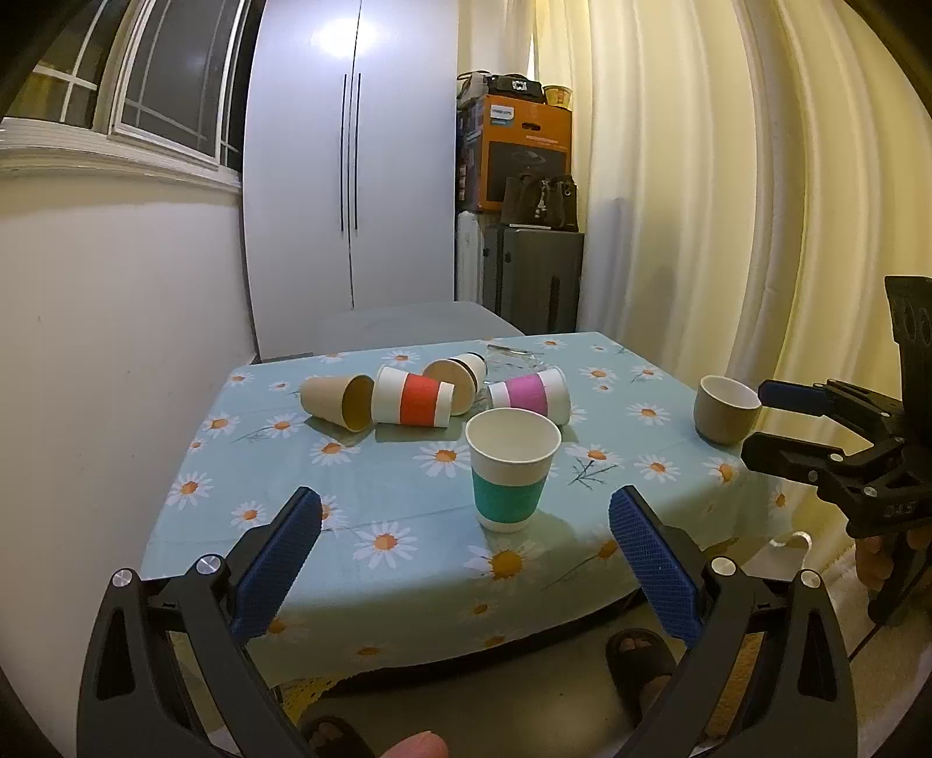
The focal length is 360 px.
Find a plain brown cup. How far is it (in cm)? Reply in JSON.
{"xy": [726, 409], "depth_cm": 37.2}
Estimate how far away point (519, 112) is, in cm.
116.0
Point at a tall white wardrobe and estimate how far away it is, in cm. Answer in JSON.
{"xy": [350, 109], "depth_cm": 118.5}
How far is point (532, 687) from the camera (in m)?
0.460
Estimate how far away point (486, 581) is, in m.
0.261
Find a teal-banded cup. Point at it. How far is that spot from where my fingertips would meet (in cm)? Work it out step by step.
Where the fingertips would meet: at (467, 484), depth ~ 13.1 cm
Teal-banded cup: at (512, 443), depth ~ 30.3 cm
Ahead = object depth - fingertip depth = 30.3 - 13.1 = 17.2 cm
Right of the fingertips ~ 3.8 cm
Down from the fingertips ~ 1.0 cm
Straight-line distance = sqrt(ahead**2 + right**2 + down**2) = sqrt(17.2**2 + 3.8**2 + 1.0**2) = 17.6 cm
